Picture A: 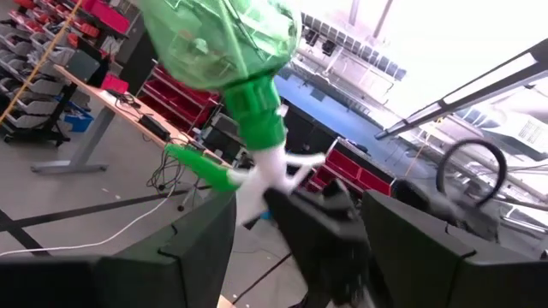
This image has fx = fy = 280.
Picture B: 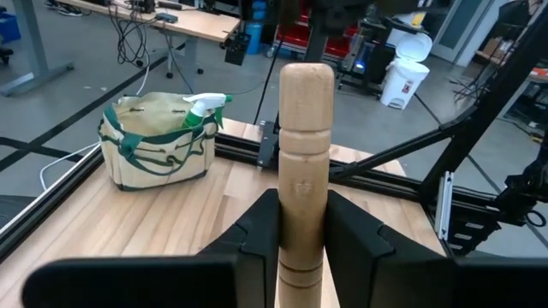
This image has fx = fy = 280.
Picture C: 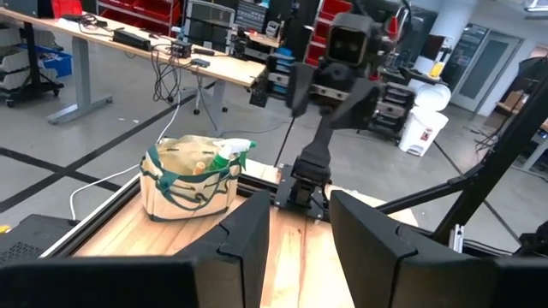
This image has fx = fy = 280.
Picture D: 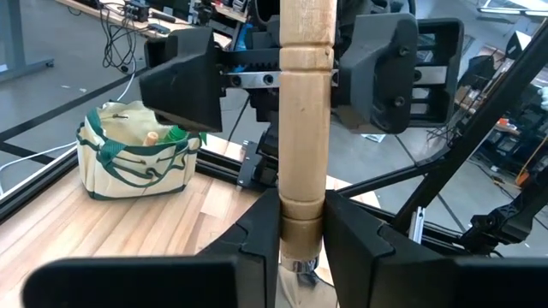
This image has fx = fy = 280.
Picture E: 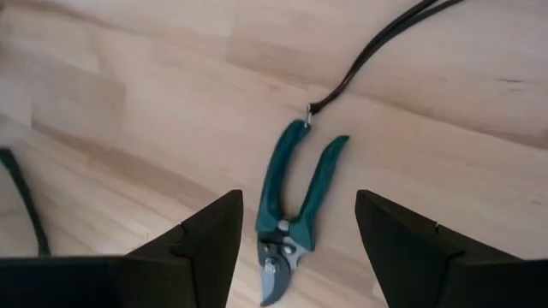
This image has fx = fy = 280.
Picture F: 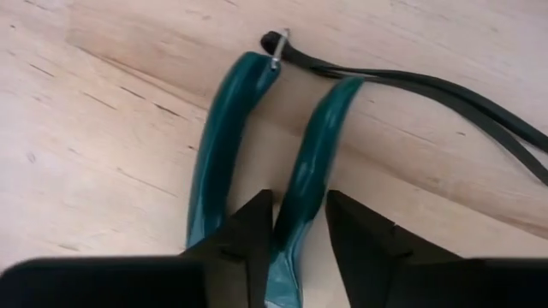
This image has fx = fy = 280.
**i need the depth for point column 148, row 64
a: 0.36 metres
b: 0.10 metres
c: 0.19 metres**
b

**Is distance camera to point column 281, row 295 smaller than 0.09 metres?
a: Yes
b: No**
b

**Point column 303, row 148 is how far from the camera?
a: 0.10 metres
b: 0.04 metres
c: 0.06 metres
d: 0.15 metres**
a

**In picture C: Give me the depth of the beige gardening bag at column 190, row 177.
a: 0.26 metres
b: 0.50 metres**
b

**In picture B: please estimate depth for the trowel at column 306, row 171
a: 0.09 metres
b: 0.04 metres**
a

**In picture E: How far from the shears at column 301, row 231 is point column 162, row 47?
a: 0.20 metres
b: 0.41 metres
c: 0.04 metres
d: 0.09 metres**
a

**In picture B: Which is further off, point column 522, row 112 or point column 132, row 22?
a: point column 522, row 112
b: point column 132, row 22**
a

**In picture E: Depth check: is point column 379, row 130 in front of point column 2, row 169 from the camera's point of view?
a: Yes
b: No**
a

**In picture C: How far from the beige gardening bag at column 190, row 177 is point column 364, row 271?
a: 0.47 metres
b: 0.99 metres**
a

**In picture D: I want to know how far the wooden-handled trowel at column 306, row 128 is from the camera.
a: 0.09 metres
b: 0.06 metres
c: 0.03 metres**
a

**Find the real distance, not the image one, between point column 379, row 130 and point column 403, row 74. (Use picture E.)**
0.04 metres

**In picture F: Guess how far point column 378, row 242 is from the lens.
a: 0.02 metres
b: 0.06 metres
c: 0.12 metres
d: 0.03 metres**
b

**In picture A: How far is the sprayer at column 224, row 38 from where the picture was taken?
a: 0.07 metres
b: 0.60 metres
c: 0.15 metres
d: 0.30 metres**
c

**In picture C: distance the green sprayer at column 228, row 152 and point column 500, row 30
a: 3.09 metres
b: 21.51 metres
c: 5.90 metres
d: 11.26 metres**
c

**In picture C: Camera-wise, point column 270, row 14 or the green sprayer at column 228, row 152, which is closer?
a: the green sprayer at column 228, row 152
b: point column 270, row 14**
a

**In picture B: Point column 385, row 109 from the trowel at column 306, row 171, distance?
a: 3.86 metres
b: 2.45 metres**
a

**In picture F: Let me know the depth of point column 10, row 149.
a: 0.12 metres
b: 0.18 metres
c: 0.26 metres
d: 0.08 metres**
a

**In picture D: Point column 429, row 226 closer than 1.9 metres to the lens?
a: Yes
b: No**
a

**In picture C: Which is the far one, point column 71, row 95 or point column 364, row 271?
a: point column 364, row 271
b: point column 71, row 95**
b

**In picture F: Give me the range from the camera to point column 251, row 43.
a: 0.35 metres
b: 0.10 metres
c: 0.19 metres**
b

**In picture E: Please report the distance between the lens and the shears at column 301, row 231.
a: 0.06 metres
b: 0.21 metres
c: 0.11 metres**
b

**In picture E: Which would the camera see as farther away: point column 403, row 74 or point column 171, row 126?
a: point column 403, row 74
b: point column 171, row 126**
b

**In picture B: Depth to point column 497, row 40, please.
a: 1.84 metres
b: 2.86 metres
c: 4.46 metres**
c

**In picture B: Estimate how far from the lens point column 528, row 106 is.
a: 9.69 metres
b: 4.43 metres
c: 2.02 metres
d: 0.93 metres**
b

